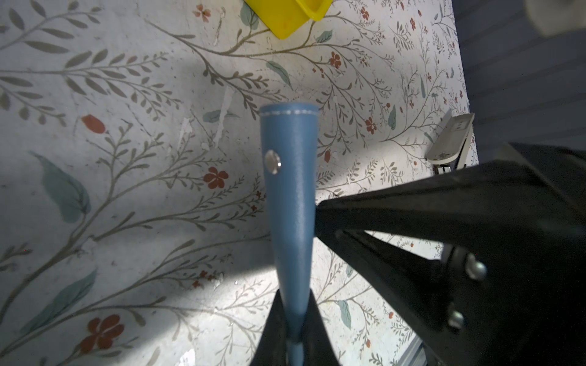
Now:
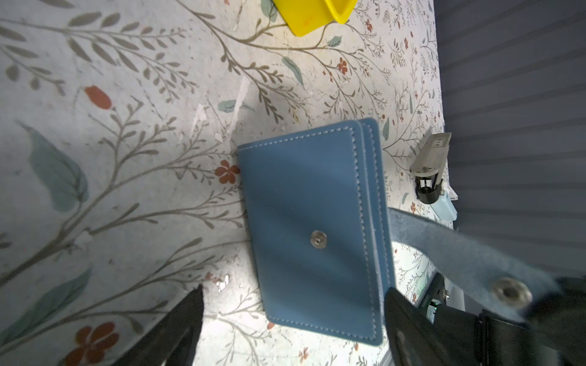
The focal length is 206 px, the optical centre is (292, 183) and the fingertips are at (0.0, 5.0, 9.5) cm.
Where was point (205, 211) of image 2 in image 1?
[196, 215]
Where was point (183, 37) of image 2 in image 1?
[165, 59]
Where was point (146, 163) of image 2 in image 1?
[138, 176]
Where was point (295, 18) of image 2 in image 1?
[275, 22]
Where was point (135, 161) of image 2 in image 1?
[129, 175]
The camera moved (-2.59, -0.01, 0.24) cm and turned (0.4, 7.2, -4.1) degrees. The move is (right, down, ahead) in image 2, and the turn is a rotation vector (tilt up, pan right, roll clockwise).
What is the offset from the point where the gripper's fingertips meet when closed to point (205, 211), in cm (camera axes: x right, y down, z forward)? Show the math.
Same point in image 1: (196, 215)
Lens distortion: small
With the camera's turn undone = (196, 215) rotated by (-0.4, -7.2, 4.1) degrees = (160, 210)
Shift in x = 160 - 205 = -45 px
Pixels from centre = 160 - 292 = -132 px
Depth = (focal length * move right - pixels from centre * move ahead) / shift = (206 * (-2.59) - (-132) * 0.24) / (-45) = (-533.54 - (-31.68)) / (-45) = -501.86 / (-45) = 11.2 cm
Right of the camera = (x - centre x) * depth / focal length = (205 - 292) * 11.2 / 206 = -4.7 cm
Down from the camera = (y - centre y) * depth / focal length = (211 - 183) * 11.2 / 206 = 1.5 cm
Offset = (right, down, depth) - fingertips = (-4.7, 1.5, 11.2) - (0.0, 5.0, 9.5) = (-4.7, -3.5, 1.7) cm
If I closed now, would that point be between the fingertips? no
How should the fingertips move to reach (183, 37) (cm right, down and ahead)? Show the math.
Same point in image 1: (165, 59)
Lens distortion: small
With the camera's turn undone = (165, 59) rotated by (-0.4, -7.2, 4.1) degrees = (137, 40)
Shift in x = 137 - 183 = -46 px
Pixels from centre = 137 - 292 = -155 px
Depth = (focal length * move right - pixels from centre * move ahead) / shift = (206 * (-2.59) - (-155) * 0.24) / (-46) = (-533.54 - (-37.2)) / (-46) = -496.34 / (-46) = 10.8 cm
Right of the camera ≈ -5.7 cm
Down from the camera ≈ -7.2 cm
Offset = (right, down, depth) - fingertips = (-5.7, -7.2, 10.8) - (0.0, 5.0, 9.5) = (-5.7, -12.2, 1.3) cm
If I closed now, would that point be between the fingertips? no
